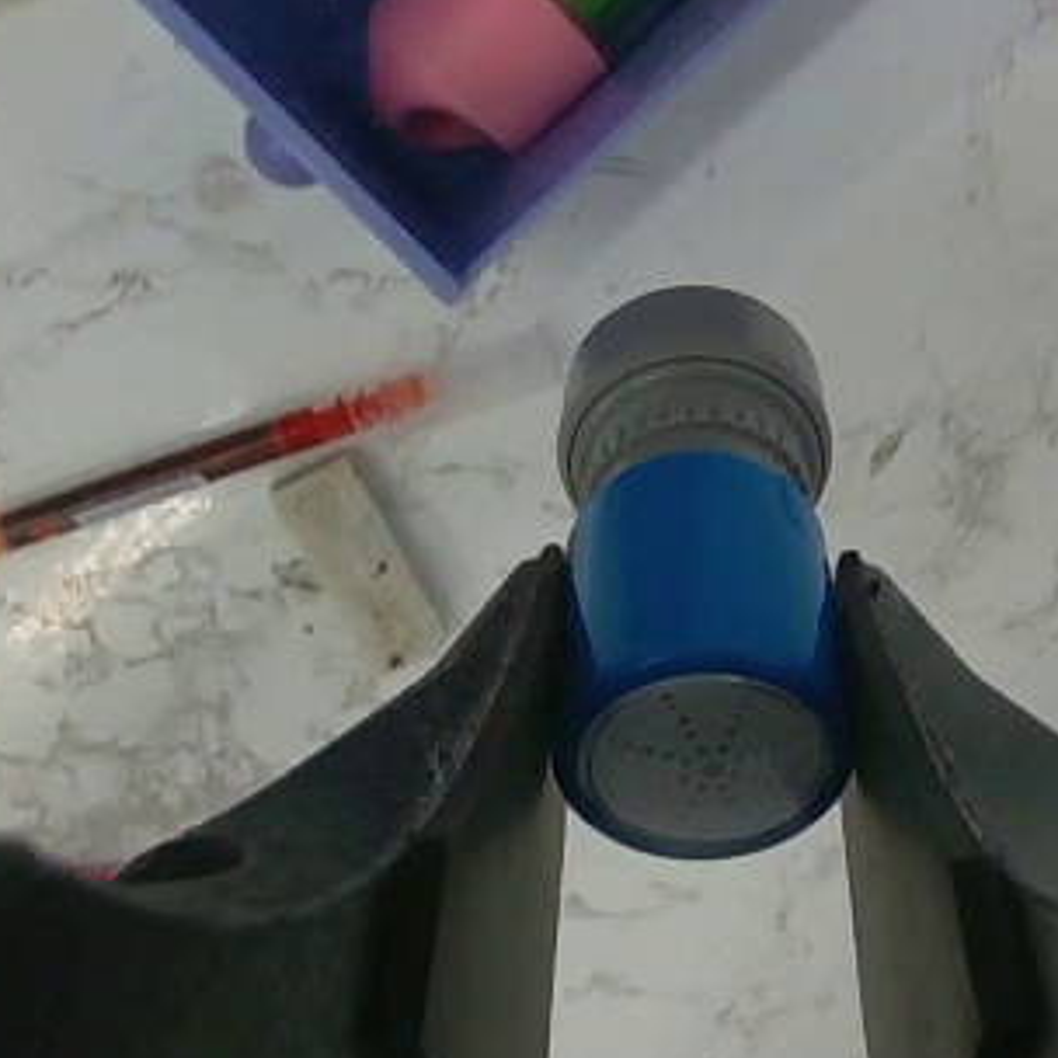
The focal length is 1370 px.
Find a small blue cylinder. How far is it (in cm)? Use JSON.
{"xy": [704, 746], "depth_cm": 12.1}
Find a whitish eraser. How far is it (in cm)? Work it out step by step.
Pixel: (349, 544)
Endpoints: (321, 584), (397, 542)
Size in pixels = √((397 − 321)² + (584 − 542)²) = 87 px
True size ≈ 2.0 cm
Depth = focal length × true size ÷ size in pixels = 1370 × 2.0 ÷ 87 = 31.5 cm
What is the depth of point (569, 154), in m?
0.26
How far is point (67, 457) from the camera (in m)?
0.31
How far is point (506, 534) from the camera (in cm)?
34.1
